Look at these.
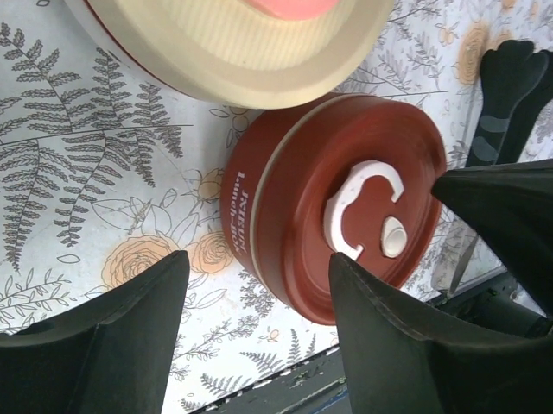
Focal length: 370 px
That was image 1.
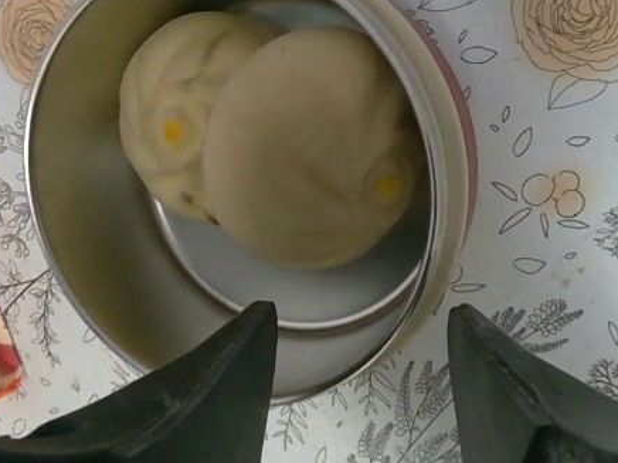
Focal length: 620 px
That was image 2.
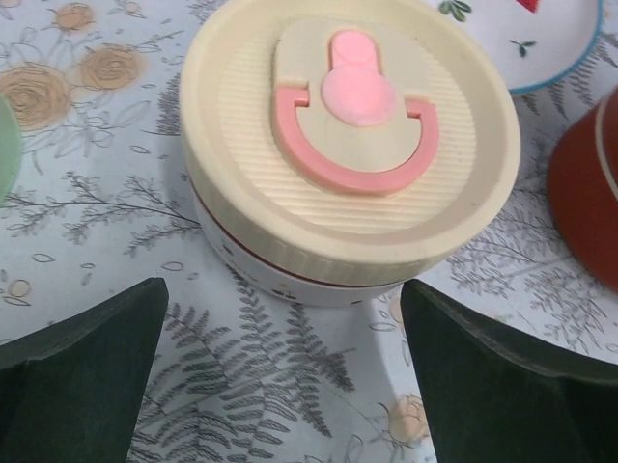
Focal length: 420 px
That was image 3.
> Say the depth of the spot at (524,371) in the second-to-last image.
about 10 cm
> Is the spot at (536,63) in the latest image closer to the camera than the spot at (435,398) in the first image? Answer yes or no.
no
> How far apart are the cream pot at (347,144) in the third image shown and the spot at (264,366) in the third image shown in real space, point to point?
about 9 cm
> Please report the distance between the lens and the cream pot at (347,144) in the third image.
about 13 cm
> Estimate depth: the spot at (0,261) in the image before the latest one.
about 26 cm
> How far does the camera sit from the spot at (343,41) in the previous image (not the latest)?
about 13 cm
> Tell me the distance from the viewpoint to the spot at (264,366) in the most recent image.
about 16 cm
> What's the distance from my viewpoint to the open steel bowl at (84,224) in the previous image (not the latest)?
about 18 cm
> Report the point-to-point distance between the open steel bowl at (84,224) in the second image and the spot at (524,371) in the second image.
about 13 cm
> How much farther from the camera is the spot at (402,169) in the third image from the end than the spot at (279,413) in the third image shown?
3 cm
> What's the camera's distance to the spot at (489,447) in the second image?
about 10 cm
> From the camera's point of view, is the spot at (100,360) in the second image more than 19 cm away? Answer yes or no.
yes
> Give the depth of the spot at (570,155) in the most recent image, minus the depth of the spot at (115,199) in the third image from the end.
3 cm
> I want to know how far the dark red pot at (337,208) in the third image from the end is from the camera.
about 16 cm
